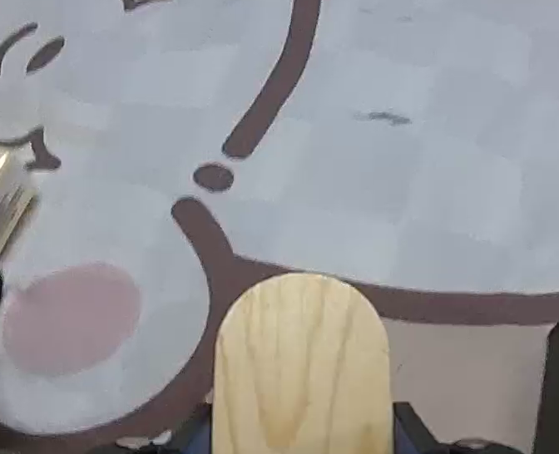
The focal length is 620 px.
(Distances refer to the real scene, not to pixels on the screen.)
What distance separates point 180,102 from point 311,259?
0.09 metres

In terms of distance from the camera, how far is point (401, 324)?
207mm

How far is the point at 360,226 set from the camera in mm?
225

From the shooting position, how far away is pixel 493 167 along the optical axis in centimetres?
23.6

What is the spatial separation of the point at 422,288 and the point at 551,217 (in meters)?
0.06

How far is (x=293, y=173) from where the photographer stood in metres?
0.24

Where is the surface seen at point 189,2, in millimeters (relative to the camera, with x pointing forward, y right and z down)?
(286, -44, -109)

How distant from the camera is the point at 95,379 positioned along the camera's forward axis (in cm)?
20.2

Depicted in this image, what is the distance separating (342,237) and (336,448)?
0.371ft

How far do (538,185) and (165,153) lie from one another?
0.485 feet

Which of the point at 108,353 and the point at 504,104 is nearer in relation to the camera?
the point at 108,353

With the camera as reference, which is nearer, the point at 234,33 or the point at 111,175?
the point at 111,175

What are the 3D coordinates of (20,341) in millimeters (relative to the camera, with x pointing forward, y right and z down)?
(210, -94, 40)

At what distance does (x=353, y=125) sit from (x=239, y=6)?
8.7cm

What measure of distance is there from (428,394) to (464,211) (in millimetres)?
72

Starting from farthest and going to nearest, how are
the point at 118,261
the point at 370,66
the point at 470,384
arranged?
the point at 370,66 → the point at 118,261 → the point at 470,384

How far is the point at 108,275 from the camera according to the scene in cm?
22.0

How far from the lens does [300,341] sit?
128mm

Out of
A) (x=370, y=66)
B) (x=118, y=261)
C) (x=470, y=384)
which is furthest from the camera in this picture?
(x=370, y=66)

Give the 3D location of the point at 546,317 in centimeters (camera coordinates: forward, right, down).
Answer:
(20.7, 9.5, 3.1)

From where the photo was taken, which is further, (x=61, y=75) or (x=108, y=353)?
(x=61, y=75)

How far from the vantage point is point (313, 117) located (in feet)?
0.82

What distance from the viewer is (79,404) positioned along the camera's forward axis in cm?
19.8
